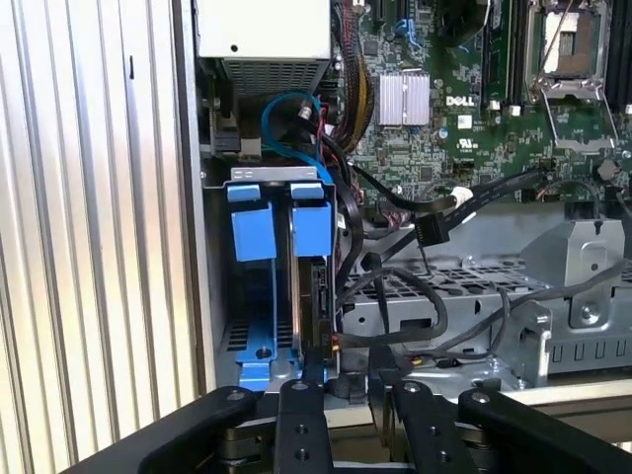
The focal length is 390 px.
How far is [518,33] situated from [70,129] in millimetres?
392

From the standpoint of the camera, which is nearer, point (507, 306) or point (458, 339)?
point (507, 306)

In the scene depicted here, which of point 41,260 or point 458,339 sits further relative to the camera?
point 41,260

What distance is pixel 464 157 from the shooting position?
1.157 ft

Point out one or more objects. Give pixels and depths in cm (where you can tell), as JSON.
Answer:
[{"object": "blue cable", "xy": [266, 120]}, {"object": "loose plug", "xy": [433, 229], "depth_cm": 17.6}, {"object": "disk", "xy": [318, 301], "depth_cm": 21.8}]

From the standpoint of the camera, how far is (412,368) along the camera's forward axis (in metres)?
0.266

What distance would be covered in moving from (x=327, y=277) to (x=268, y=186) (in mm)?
60

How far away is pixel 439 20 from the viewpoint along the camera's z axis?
327 mm

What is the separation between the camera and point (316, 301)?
21.7cm

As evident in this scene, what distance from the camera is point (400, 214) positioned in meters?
0.348

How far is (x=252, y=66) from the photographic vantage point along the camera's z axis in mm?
193

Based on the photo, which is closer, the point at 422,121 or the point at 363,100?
the point at 363,100

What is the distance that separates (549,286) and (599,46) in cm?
23.1

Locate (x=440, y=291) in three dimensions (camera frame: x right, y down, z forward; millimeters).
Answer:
(96, 39, 302)

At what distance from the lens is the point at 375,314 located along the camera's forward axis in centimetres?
28.0

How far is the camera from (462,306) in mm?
289

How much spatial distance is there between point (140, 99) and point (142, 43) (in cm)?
4.5

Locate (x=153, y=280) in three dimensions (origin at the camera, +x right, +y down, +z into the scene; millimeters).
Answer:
(-148, 36, 354)
